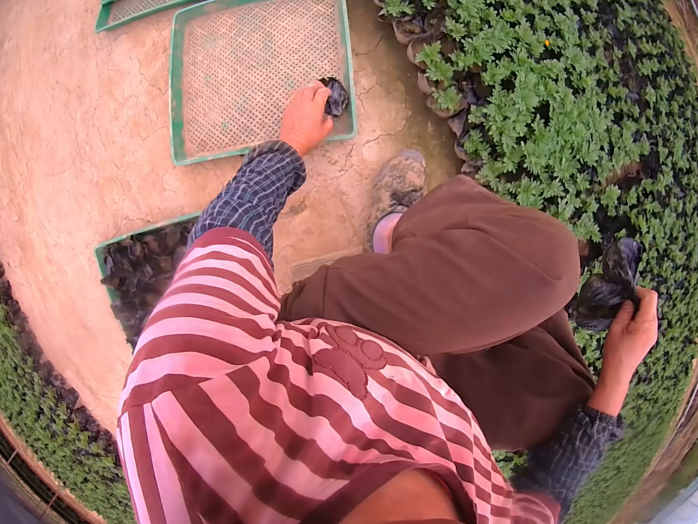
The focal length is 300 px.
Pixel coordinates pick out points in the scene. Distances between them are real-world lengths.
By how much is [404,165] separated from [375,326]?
416mm

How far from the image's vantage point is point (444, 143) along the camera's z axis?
63.6 cm

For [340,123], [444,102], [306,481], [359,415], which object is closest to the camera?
[306,481]

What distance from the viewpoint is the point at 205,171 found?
25.18 inches

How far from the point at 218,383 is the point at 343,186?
1.895ft

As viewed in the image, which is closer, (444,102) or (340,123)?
(444,102)

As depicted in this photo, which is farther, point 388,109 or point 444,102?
point 388,109

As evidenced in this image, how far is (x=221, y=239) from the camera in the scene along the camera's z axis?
0.922 ft

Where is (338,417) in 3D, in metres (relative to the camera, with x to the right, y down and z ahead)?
(-0.007, 0.100, 0.177)

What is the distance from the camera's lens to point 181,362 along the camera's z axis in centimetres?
14.1

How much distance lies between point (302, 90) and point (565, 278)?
1.674 feet

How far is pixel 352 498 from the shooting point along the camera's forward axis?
130mm

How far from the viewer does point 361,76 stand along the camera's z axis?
1.937 feet

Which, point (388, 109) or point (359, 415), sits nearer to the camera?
point (359, 415)

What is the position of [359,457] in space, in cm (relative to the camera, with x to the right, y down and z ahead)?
(0.6, 12.4, 16.4)

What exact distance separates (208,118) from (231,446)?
67.9 centimetres

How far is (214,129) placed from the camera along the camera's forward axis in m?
0.596

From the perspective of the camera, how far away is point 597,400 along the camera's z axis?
26.5cm

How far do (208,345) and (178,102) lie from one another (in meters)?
0.647

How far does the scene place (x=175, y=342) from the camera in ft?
0.497

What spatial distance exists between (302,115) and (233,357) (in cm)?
45.6

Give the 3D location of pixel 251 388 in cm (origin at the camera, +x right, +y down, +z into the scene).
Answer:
(-5.6, 7.2, 15.5)

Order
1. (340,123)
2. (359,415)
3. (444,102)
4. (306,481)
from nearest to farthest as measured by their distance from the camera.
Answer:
(306,481) < (359,415) < (444,102) < (340,123)
